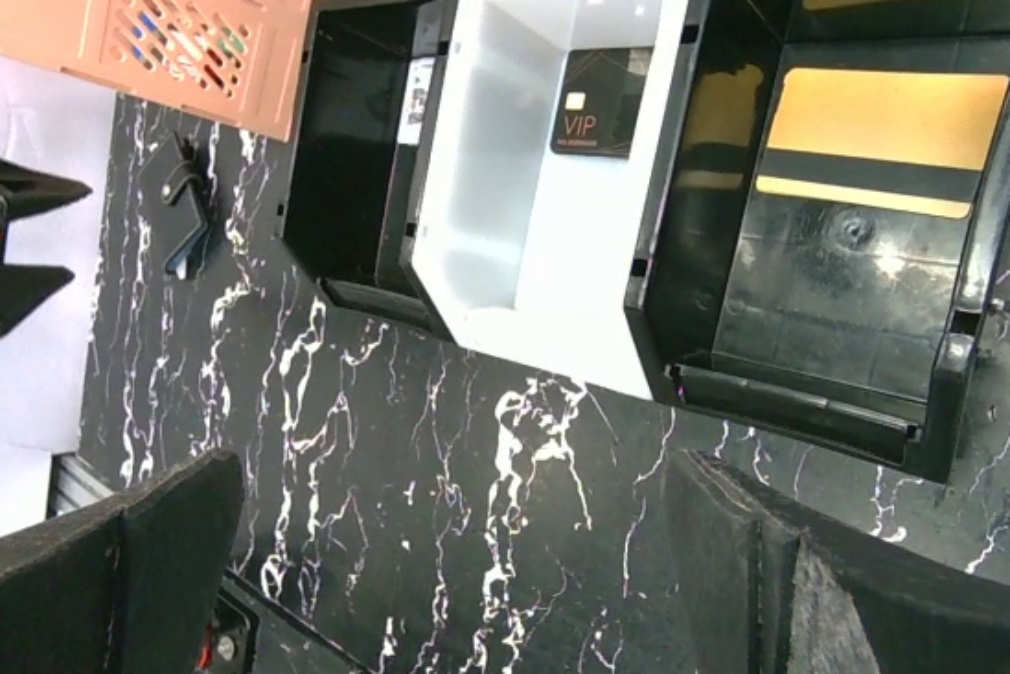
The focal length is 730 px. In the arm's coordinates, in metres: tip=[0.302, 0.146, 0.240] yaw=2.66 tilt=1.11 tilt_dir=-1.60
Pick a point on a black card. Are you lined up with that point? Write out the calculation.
Black card: at (602, 91)
Going straight down, the gripper lands at: (790, 439)
Error right in the picture ≈ -0.087 m
Error up in the picture ≈ 0.179 m
Picture right, in the arm's axes = (cos(yaw), sin(yaw)) = (cos(2.66), sin(2.66)) = (-0.886, 0.463)
Picture up, in the arm's axes = (-sin(yaw), cos(yaw)) = (-0.463, -0.886)
Move = error right × picture right + error up × picture up = -0.087 × (-0.886, 0.463) + 0.179 × (-0.463, -0.886) = (-0.006, -0.199) m
Target = tip + move = (0.302, 0.146) + (-0.006, -0.199) = (0.296, -0.053) m
Distance to move = √((-0.006)² + (-0.199)²) = 0.199 m
Lined up (within 0.02 m)? 0.199 ≥ 0.02, so no
